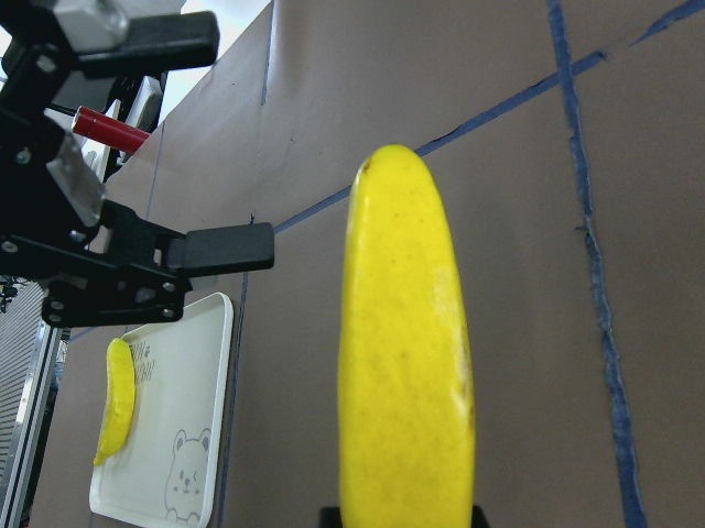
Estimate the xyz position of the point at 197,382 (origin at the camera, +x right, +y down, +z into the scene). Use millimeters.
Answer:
(-189, 146, 618)

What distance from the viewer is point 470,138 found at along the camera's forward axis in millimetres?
383

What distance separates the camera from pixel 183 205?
82.4 centimetres

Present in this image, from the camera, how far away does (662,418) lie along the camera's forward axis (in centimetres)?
24.3

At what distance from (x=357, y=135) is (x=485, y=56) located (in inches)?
5.83

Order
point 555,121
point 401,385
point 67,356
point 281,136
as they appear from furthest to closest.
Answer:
1. point 67,356
2. point 281,136
3. point 555,121
4. point 401,385

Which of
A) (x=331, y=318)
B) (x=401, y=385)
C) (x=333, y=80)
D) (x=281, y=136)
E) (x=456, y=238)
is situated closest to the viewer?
(x=401, y=385)

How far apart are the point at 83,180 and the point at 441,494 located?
224mm

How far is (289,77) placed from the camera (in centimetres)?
65.0

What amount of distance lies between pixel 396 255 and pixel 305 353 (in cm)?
36.2

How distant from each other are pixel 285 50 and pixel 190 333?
1.303 feet

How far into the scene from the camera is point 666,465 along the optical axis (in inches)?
9.31

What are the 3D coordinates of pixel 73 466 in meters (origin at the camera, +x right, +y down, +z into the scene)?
(-0.499, 0.365, 0.903)

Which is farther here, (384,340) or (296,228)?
(296,228)

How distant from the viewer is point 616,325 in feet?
0.886

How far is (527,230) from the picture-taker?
326 millimetres

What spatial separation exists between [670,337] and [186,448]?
1.720ft

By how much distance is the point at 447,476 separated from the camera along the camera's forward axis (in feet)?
0.350

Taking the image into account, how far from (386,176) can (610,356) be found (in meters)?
0.196

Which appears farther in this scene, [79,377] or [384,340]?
[79,377]

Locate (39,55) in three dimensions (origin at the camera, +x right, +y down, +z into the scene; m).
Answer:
(-0.118, -0.078, 0.190)

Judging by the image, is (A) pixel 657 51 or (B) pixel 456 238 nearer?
(A) pixel 657 51

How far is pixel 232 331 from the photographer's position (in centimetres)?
58.8
